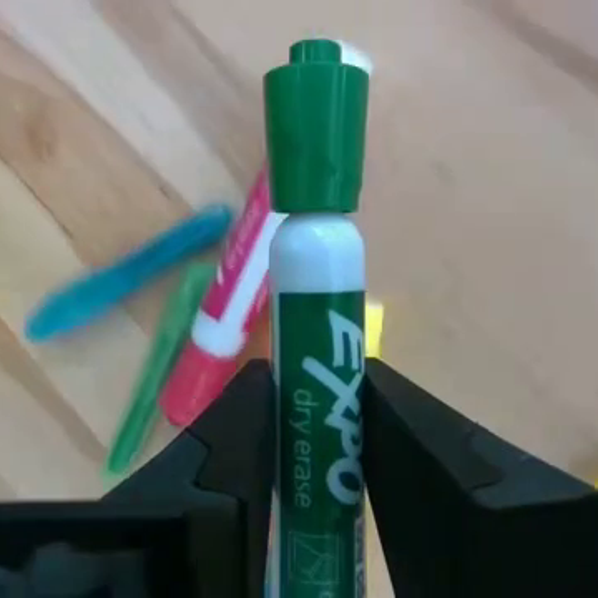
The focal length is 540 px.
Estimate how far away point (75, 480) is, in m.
0.200
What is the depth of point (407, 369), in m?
0.155
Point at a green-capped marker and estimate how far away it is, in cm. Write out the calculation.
Location: (314, 248)
Opposite edges: (273, 318), (362, 318)
Size in the image = 362 - 273 = 89 px
True size ≈ 1.6 cm
Distance = focal length × true size / size in the image = 540 × 1.6 / 89 = 9.7 cm
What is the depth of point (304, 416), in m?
0.092
